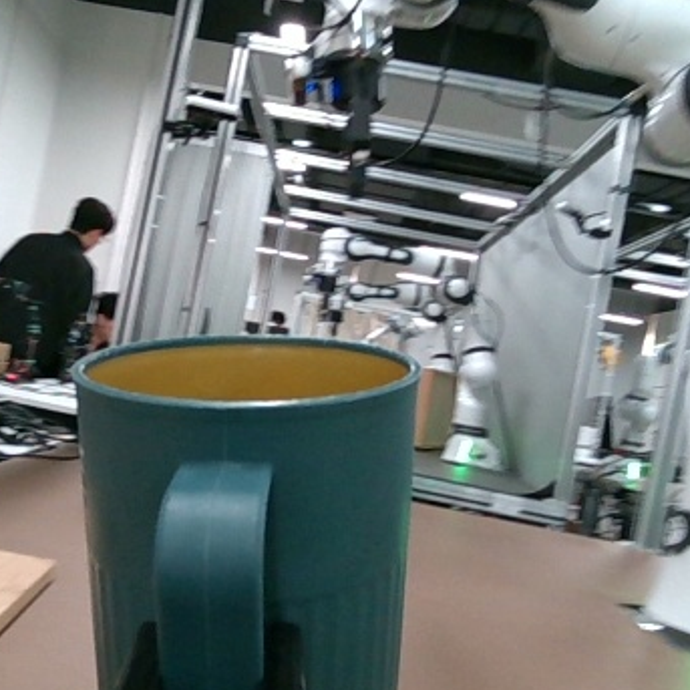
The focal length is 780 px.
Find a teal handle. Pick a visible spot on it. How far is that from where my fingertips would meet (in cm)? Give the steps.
Where the fingertips would meet: at (216, 667), depth ≈ 16.4 cm
Teal handle: at (208, 564), depth ≈ 13.3 cm
Forward = object depth − fingertip depth = 13.3 − 16.4 = -3.1 cm
Right of the fingertips ≈ 0.1 cm
Down from the fingertips ≈ -3.0 cm
Total distance = √(forward² + right² + down²) = √((-3.1)² + 0.1² + (-3.0)²) = 4.3 cm
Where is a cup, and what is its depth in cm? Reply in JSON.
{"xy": [248, 459], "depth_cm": 14.8}
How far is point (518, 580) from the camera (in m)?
1.08
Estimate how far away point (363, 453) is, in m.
0.15
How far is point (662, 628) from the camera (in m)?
0.95
